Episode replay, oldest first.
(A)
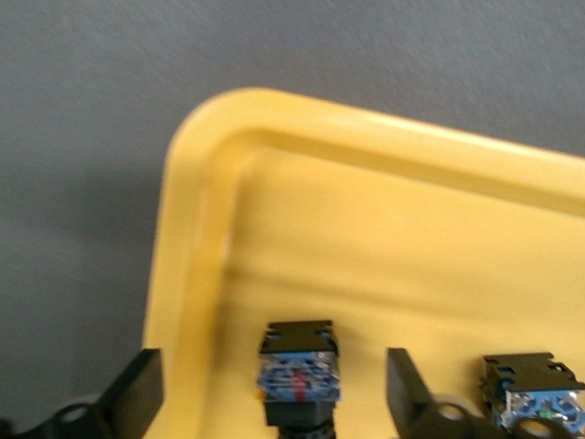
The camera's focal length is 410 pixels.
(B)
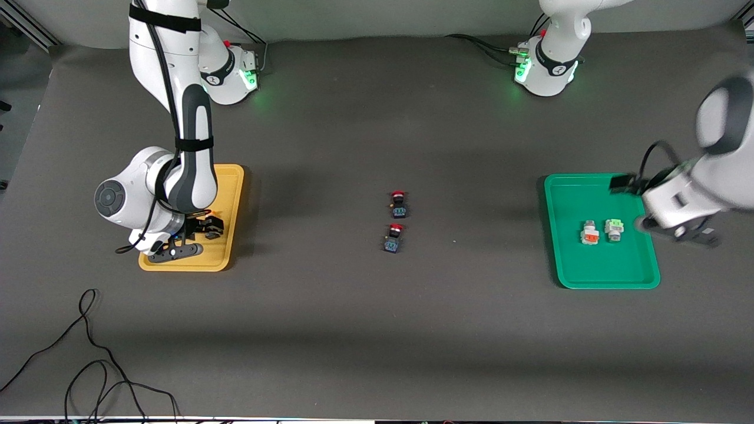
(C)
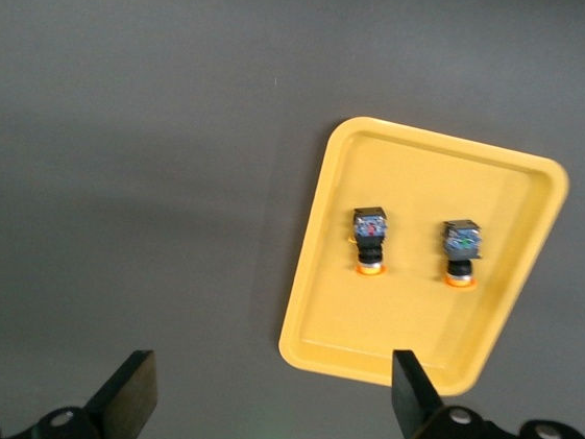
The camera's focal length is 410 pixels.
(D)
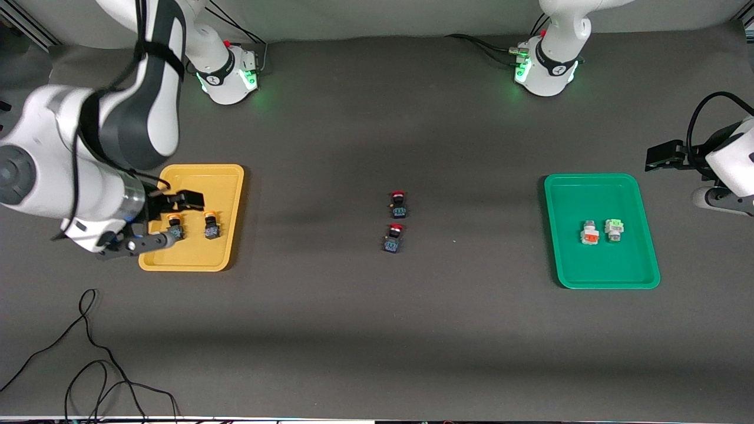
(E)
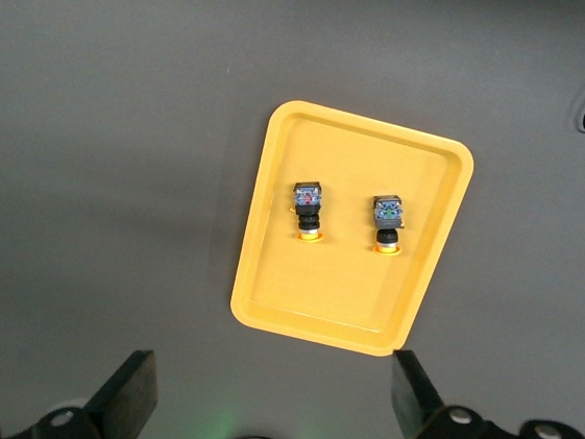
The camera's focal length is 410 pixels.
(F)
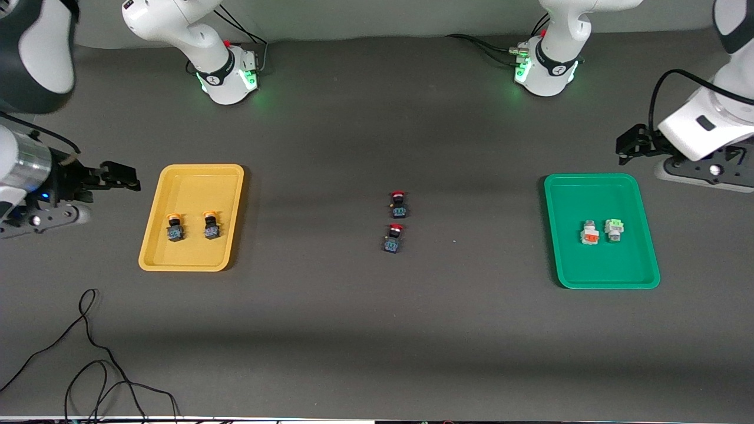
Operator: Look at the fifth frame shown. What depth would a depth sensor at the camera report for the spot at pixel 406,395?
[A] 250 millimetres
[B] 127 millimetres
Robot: B
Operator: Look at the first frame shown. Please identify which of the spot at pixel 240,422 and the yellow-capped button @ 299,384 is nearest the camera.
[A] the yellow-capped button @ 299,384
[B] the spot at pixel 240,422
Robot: A
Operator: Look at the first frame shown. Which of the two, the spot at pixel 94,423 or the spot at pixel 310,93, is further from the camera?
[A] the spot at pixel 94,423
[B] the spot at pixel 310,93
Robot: B
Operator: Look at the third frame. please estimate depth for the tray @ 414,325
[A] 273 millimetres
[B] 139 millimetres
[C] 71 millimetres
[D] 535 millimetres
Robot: D
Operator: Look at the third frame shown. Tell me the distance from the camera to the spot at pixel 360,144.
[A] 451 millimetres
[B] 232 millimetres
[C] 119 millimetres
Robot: A
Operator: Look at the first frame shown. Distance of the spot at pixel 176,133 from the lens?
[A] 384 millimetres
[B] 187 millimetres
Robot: B
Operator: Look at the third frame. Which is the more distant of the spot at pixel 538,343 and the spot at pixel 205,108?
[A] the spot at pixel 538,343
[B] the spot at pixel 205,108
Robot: A
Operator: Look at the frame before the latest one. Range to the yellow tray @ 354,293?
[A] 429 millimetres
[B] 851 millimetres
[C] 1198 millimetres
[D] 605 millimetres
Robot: D
